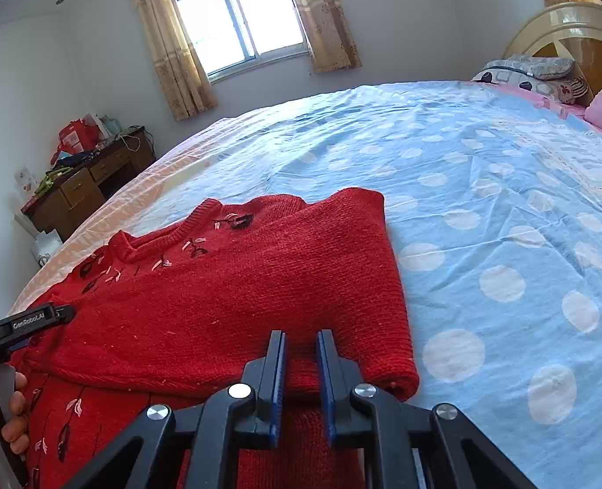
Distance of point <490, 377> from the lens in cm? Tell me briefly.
From the viewpoint of this photo, point <490, 377> is 8.2 cm away.
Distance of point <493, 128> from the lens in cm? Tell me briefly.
From the viewpoint of this photo, point <493, 128> is 31.1 cm away.
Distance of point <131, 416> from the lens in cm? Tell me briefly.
From the viewpoint of this photo, point <131, 416> is 9.8 cm away.
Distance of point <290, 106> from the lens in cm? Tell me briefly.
From the viewpoint of this photo, point <290, 106> is 91.3 cm away.
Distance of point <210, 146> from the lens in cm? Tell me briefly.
From the viewpoint of this photo, point <210, 146> is 62.6 cm away.
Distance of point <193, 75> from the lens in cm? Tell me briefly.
From the viewpoint of this photo, point <193, 75> is 162.5 cm away.
